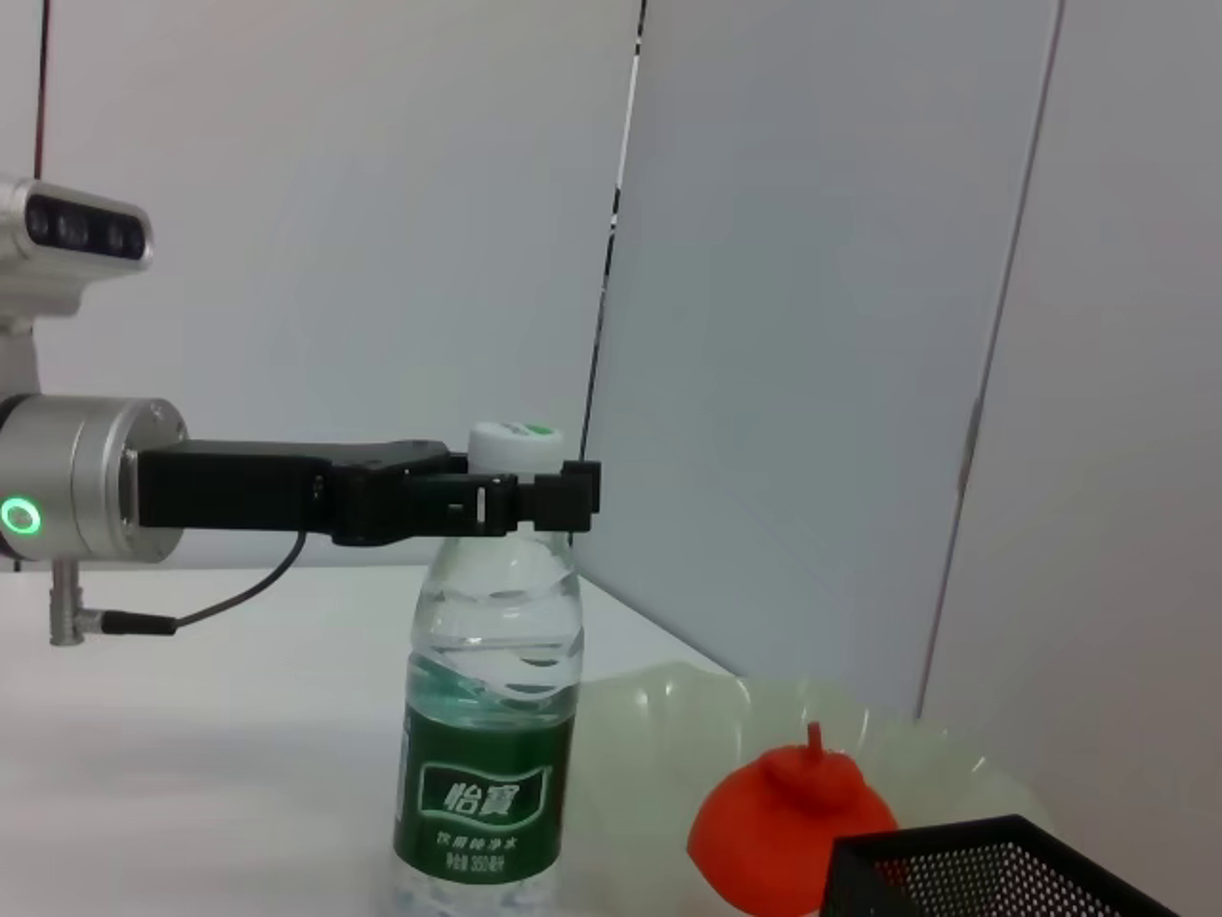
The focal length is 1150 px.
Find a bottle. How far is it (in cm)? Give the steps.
Position in the image: (493, 667)
Endpoints: (404, 714), (572, 729)
Size in the image = sqrt((572 - 404)^2 + (729 - 714)^2) = 169 px
True size ≈ 6.0 cm
Distance from the camera = focal length * true size / size in the image = 1150 * 6.0 / 169 = 40.8 cm
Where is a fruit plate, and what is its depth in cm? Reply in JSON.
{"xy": [663, 730], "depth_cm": 55.8}
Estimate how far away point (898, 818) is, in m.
0.54
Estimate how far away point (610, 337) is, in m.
0.90
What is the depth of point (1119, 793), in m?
0.51
